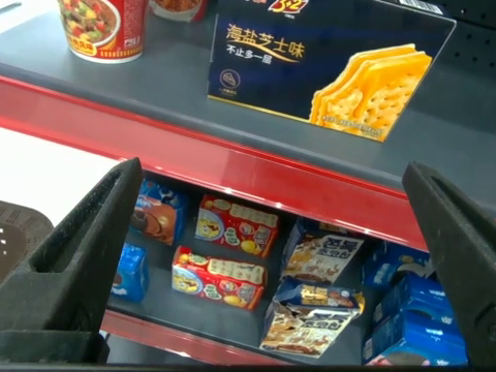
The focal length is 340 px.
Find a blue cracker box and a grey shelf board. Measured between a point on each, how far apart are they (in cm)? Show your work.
Blue cracker box: pixel (322, 61), depth ≈ 24.0 cm
Grey shelf board: pixel (476, 129), depth ≈ 33.9 cm
Difference in the image plane ≈ 17.9 cm
Depth difference = 33.9 - 24.0 = 9.9 cm
Distance = √(difference in the image plane² + depth difference²) = √(17.9² + 9.9²) = 20.5 cm
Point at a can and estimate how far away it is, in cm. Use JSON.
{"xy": [102, 22], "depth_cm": 25.6}
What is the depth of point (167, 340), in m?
0.510
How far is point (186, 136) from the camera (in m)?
0.250
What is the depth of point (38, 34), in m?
0.291
